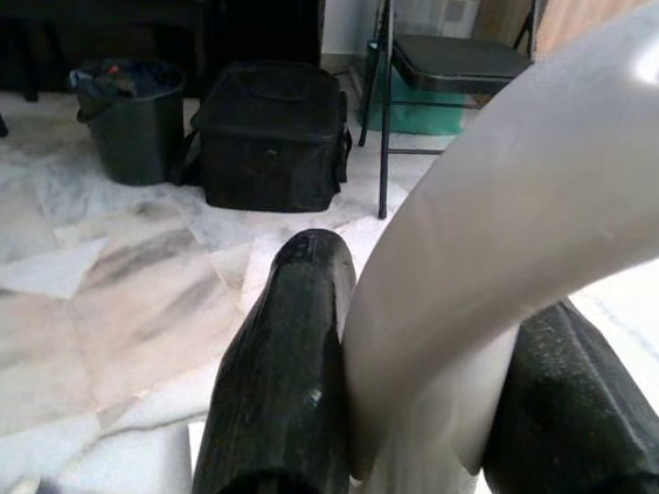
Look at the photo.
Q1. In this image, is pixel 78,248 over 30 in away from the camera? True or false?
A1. true

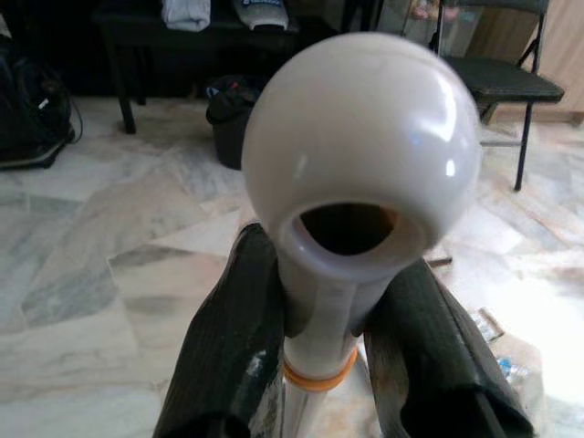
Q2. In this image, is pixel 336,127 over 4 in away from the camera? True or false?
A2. false

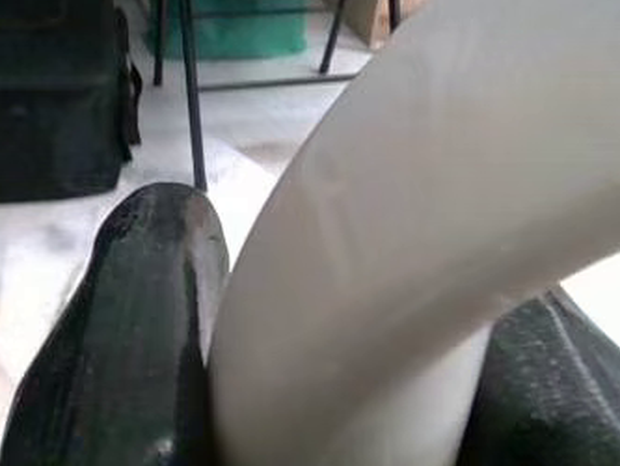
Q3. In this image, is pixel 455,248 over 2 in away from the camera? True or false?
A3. true

